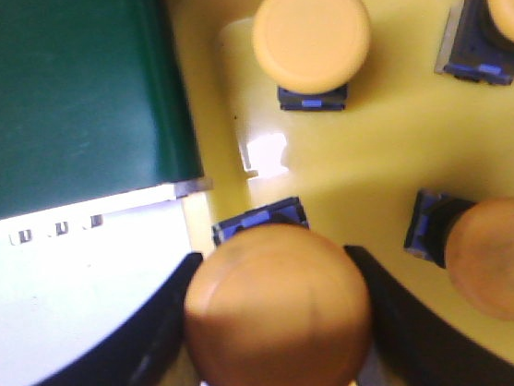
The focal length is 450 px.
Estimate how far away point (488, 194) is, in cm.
21.1
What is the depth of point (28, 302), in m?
0.235
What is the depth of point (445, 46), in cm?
20.4
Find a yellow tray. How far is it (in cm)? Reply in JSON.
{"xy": [414, 129], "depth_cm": 21.5}
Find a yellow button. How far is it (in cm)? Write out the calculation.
Pixel: (312, 28)
Edges: (253, 34), (369, 34)
Apparent span = 369 − 253 = 116 px
Actual span ≈ 3.7 cm
Depth = focal length × actual span / apparent span = 450 × 3.7 / 116 = 14.4 cm
